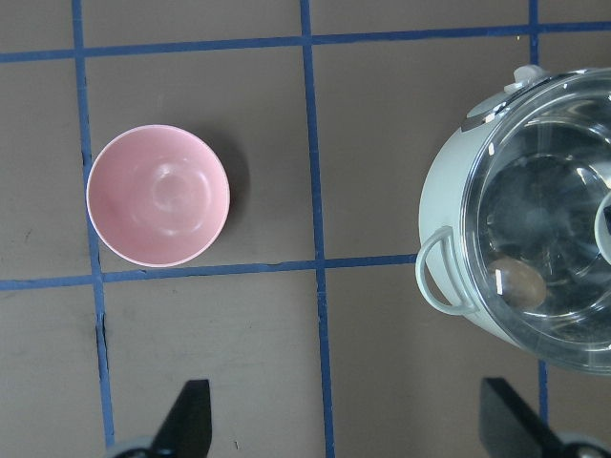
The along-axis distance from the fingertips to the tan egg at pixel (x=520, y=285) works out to 24.9 cm.
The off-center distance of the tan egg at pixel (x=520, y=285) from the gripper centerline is 18.6 cm to the right.
